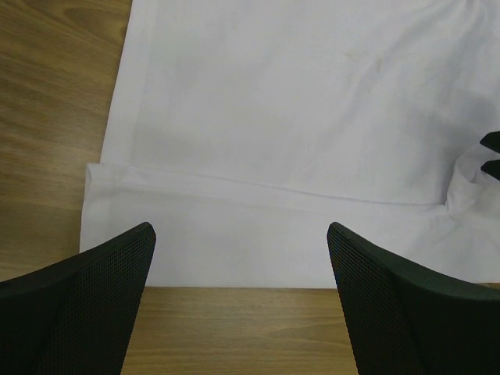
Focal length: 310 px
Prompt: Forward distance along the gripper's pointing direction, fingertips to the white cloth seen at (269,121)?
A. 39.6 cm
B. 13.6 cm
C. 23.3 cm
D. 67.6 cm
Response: B

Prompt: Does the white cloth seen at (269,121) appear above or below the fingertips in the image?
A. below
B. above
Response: B

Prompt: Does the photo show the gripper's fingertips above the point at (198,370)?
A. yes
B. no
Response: A

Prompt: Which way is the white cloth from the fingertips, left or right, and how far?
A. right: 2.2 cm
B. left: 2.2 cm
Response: A

